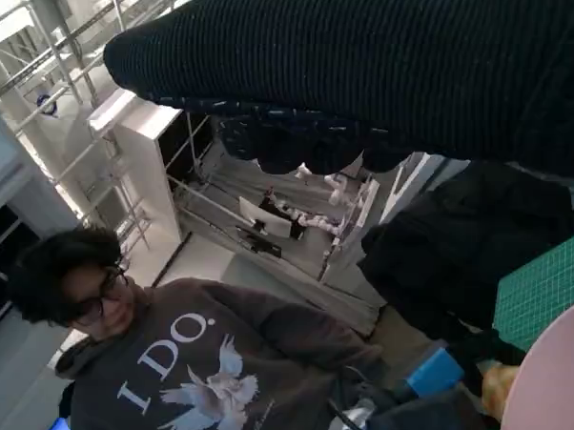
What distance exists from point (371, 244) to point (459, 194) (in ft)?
1.235

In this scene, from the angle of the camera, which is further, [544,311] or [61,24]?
[61,24]

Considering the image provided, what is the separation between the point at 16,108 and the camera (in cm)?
245.4

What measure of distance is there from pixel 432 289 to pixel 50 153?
2806 mm

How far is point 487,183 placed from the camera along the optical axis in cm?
130.6

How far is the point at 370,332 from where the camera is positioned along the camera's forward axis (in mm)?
4952

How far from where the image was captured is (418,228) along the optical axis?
1.264 metres

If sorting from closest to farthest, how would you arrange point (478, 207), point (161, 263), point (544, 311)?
1. point (544, 311)
2. point (478, 207)
3. point (161, 263)

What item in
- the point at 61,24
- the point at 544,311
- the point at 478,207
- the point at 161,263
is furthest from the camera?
the point at 161,263

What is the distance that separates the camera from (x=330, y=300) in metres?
4.948

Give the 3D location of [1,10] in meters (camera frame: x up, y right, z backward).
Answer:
(1.106, -1.541, -2.029)

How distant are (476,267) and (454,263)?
0.209ft

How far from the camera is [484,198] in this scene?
126.6 centimetres

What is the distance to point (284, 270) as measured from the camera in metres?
4.947

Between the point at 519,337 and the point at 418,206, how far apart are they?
2.723 ft

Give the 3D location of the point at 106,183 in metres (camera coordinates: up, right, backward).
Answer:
(0.313, -1.802, -3.776)

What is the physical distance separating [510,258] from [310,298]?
13.202ft

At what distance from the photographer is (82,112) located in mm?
2894

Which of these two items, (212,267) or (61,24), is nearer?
(61,24)

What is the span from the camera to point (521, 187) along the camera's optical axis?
1.315 meters

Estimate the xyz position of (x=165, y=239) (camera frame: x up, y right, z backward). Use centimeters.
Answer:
(-33.4, -164.0, -514.2)

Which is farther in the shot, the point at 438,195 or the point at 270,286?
the point at 270,286

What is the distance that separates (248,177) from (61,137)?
284.1cm
